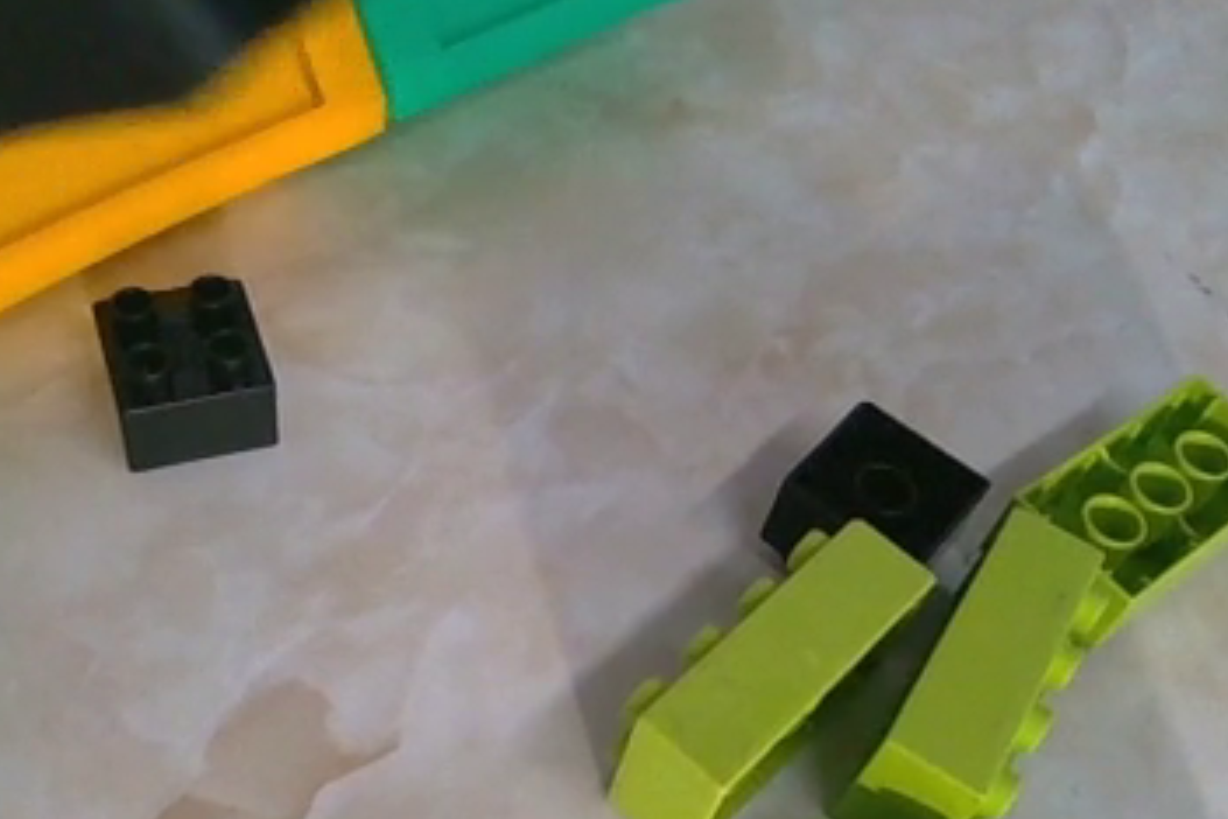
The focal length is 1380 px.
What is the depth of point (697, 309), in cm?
32.9
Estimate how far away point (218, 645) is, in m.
0.27
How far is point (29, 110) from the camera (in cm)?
11.9
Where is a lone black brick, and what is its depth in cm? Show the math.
Position in the image: (190, 376)
Opposite edges: (171, 289), (208, 457)
Size in pixels = sqrt((208 - 171)^2 + (457 - 289)^2) = 172 px
Physical size: about 3.6 cm
Depth = focal length * physical size / size in pixels = 1380 * 3.6 / 172 = 28.9 cm
